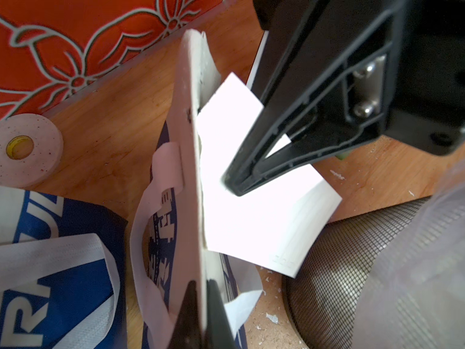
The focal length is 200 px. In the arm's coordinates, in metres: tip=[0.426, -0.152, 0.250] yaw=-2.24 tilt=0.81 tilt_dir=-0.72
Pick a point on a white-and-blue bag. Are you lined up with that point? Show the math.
White-and-blue bag: pixel (16, 261)
Spot straight below the gripper: (194, 264)
Gap right in the picture ≈ -0.116 m
Gap up in the picture ≈ 0.011 m
Picture right, in the arm's axes = (cos(yaw), sin(yaw)) = (cos(-2.24), sin(-2.24)) = (-0.620, -0.784)
Picture up, in the arm's axes = (-sin(yaw), cos(yaw)) = (0.784, -0.620)
Move = gap right × picture right + gap up × picture up = -0.116 × (-0.620, -0.784) + 0.011 × (0.784, -0.620) = (0.081, 0.084) m
New position = tip + move = (0.426, -0.152) + (0.081, 0.084) = (0.507, -0.068) m
Distance to move = √(0.081² + 0.084²) = 0.117 m
Lined up (within 0.02 m)? 0.117 ≥ 0.02, so no
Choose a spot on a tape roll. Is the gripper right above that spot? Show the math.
Tape roll: pixel (14, 164)
Spot straight below the gripper: (194, 264)
Gap right in the picture ≈ -0.290 m
Gap up in the picture ≈ 0.141 m
Picture right, in the arm's axes = (cos(yaw), sin(yaw)) = (cos(-2.24), sin(-2.24)) = (-0.620, -0.784)
Picture up, in the arm's axes = (-sin(yaw), cos(yaw)) = (0.784, -0.620)
Move = gap right × picture right + gap up × picture up = -0.290 × (-0.620, -0.784) + 0.141 × (0.784, -0.620) = (0.290, 0.140) m
New position = tip + move = (0.426, -0.152) + (0.290, 0.140) = (0.716, -0.012) m
Distance to move = √(0.290² + 0.140²) = 0.322 m
Lined up (within 0.02 m)? 0.322 ≥ 0.02, so no
